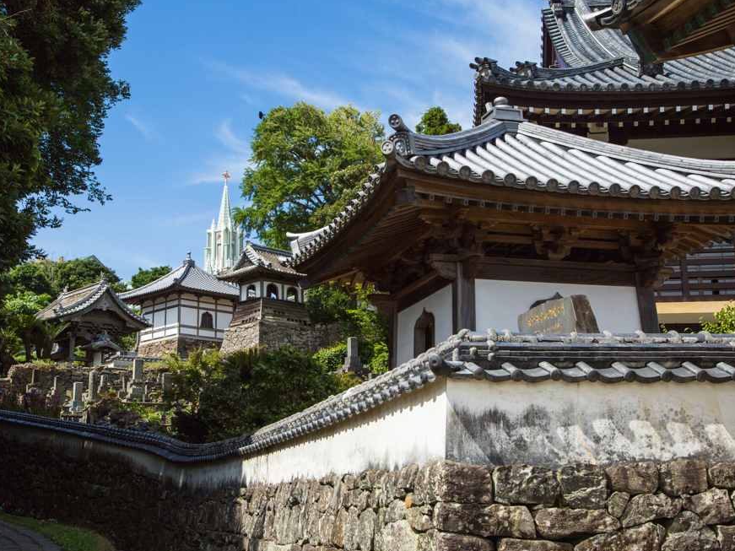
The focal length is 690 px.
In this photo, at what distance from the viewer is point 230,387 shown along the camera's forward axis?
1511 cm

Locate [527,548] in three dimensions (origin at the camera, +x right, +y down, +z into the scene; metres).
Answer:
(1.02, 1.74, 4.43)

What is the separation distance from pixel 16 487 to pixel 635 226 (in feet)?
38.4

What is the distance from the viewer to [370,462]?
233 inches

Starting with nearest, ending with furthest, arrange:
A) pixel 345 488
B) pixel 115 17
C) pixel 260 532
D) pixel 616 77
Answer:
pixel 345 488 → pixel 260 532 → pixel 115 17 → pixel 616 77

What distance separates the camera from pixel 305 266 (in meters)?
10.6

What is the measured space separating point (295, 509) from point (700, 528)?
4.12m

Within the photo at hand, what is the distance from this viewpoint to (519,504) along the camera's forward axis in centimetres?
453

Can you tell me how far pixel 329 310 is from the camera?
3490 centimetres

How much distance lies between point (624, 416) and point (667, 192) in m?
3.57

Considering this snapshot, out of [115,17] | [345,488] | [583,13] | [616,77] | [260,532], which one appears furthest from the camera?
[583,13]

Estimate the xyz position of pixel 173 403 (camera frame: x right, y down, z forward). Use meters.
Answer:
(-5.45, 3.60, 19.40)

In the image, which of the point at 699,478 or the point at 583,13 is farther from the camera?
the point at 583,13

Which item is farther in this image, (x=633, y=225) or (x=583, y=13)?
(x=583, y=13)

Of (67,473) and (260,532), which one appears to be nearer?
(260,532)

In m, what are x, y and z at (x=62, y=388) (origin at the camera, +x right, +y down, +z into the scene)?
(-9.71, 3.59, 21.94)

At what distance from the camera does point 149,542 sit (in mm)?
10724

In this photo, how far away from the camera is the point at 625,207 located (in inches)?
300

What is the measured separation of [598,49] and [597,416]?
1486cm

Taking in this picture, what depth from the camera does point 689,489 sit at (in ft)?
15.3

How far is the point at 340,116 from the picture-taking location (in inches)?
1416

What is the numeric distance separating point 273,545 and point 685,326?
10021 mm

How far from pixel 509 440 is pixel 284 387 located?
34.0ft
